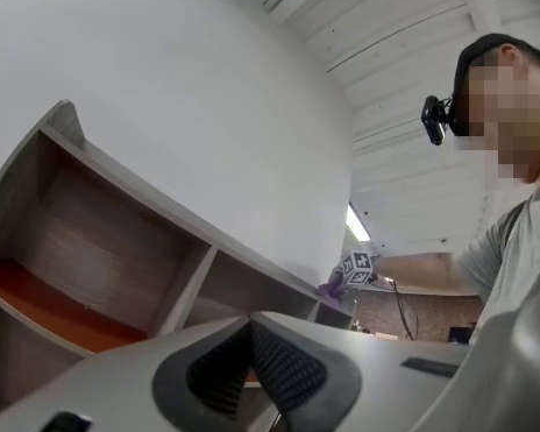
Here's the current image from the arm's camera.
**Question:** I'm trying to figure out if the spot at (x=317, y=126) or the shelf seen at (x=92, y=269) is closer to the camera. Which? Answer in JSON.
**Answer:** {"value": "shelf seen at (x=92, y=269)"}

